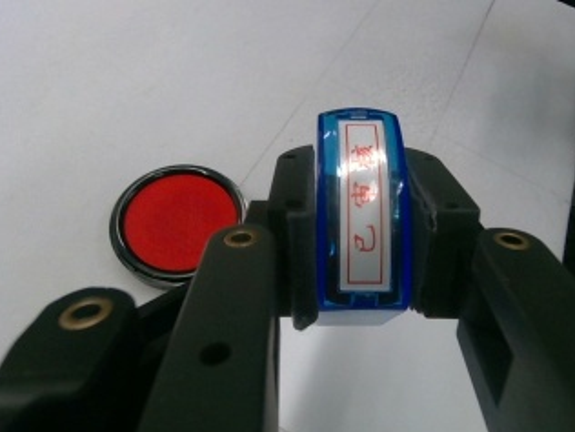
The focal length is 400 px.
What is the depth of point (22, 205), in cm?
20.2
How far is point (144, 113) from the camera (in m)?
0.243
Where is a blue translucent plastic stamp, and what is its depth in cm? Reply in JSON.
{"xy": [363, 214], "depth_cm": 8.0}
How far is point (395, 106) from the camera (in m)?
0.287
